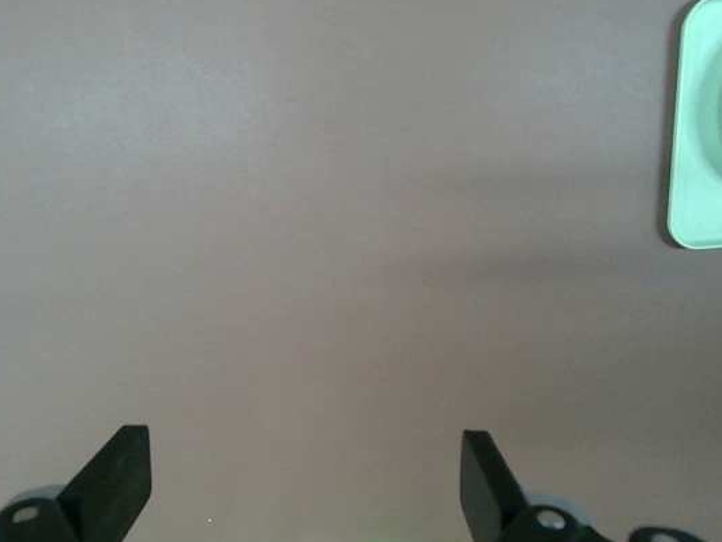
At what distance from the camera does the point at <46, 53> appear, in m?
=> 0.533 metres.
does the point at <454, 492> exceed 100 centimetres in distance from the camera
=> No.
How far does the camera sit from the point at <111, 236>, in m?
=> 0.582 metres.
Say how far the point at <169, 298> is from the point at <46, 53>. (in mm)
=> 291 millimetres.
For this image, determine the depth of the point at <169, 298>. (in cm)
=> 60.3 centimetres.
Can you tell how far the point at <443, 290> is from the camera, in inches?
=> 24.1 inches.
